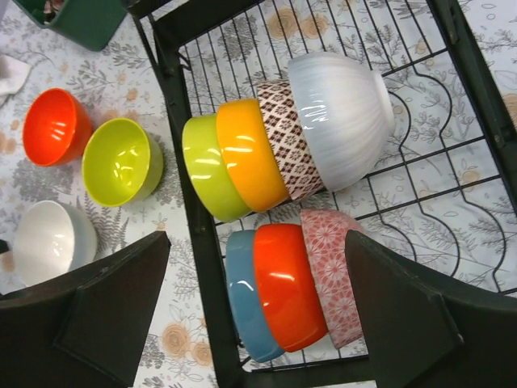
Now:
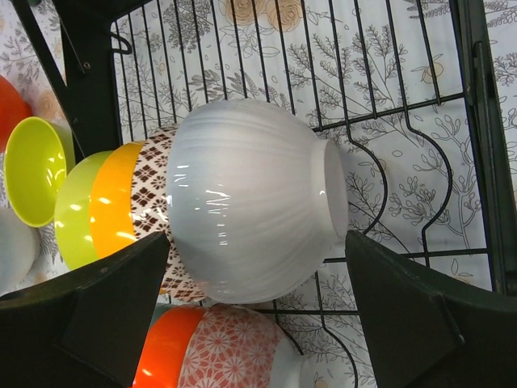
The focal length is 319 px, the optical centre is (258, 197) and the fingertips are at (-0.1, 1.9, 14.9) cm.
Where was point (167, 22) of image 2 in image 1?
[221, 45]
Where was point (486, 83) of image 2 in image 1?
[464, 26]
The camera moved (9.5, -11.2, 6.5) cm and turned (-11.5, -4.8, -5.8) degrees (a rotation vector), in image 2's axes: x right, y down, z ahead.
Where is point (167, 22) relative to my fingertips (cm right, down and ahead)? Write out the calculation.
Same point in image 1: (221, 45)
Lens distortion: small
Corrected for the turn = (221, 45) rotated by (11.5, 4.8, 5.8) degrees = (266, -44)
Parallax in x = 266 - 167 = 99 px
Pixels from centre = 266 - 258 = 8 px
Depth = (focal length * move right - pixels from centre * move ahead) / parallax = (319 * 9.5 - 8 * 6.5) / 99 = (3030.5 - 52) / 99 = 2978.5 / 99 = 30.1 cm
Right of the camera ≈ -8.7 cm
Down from the camera ≈ -16.8 cm
Offset = (right, down, depth) - fingertips = (-8.7, -16.8, 30.1) - (-0.1, 1.9, 14.9) = (-8.6, -18.7, 15.2) cm
Would the fingertips close on that exact spot? no
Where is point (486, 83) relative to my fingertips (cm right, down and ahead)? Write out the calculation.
Same point in image 1: (464, 26)
Lens distortion: small
Corrected for the turn = (464, 26) rotated by (11.5, 4.8, 5.8) degrees = (562, -55)
Parallax in y = -55 - 83 = -138 px
Pixels from centre = -55 - 197 = -252 px
Depth = (focal length * move down - pixels from centre * move ahead) / parallax = (319 * (-11.2) - (-252) * 6.5) / (-138) = (-3572.8 - (-1638)) / (-138) = -1934.8 / (-138) = 14.0 cm
Right of the camera ≈ 10.2 cm
Down from the camera ≈ -5.1 cm
Offset = (right, down, depth) - fingertips = (10.2, -5.1, 14.0) - (-0.1, 1.9, 14.9) = (10.3, -7.0, -0.9) cm
Would the fingertips close on that exact spot? no
